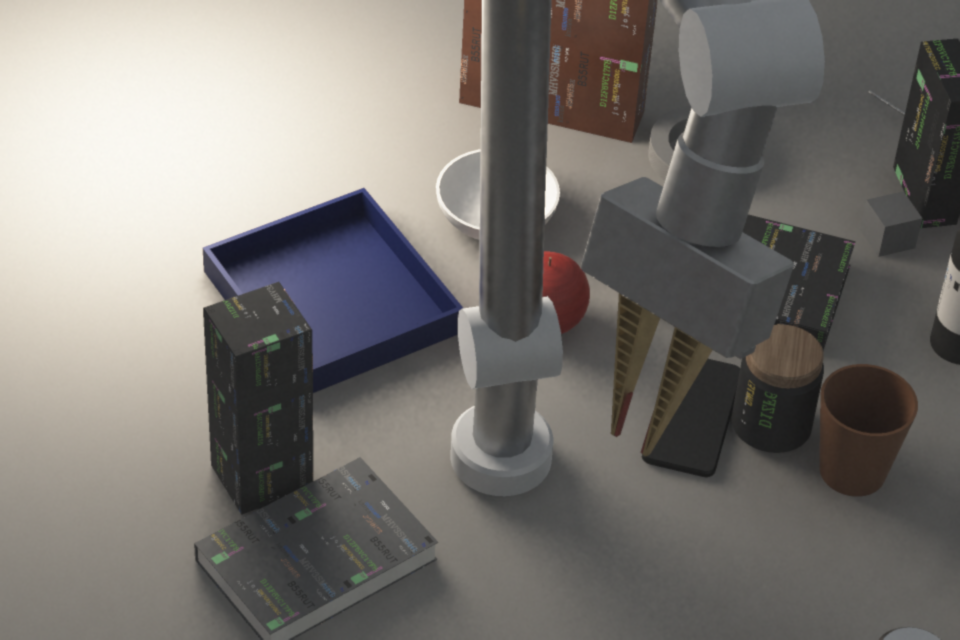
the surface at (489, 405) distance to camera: 7.2 feet.
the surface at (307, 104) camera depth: 8.6 feet.
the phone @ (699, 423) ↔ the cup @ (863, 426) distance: 0.5 feet.
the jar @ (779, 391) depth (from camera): 7.3 feet.
